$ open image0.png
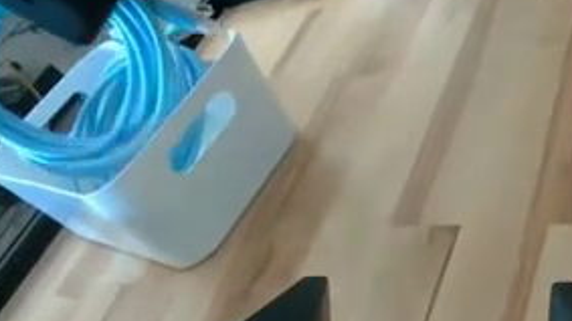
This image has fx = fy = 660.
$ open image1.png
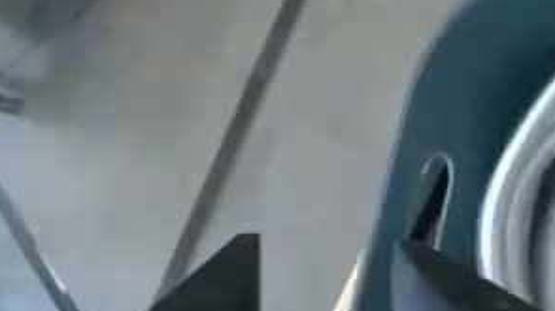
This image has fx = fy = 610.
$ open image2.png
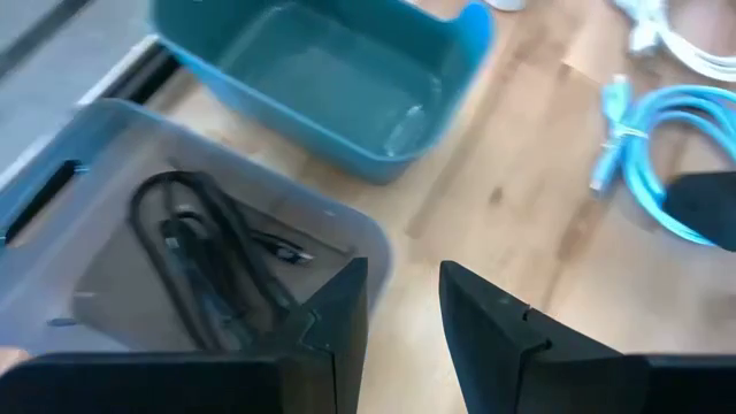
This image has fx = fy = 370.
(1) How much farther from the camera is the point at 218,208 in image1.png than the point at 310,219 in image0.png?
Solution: 54.0 inches.
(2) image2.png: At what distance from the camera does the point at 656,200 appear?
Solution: 11.7 inches.
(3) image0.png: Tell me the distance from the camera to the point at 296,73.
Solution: 20.3 inches.
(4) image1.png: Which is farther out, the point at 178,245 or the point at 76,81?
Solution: The point at 76,81.
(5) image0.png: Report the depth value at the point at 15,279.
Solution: 21.0 inches.
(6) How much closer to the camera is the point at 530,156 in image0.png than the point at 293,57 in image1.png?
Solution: 52.8 inches.
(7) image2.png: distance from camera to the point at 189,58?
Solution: 9.0 inches.
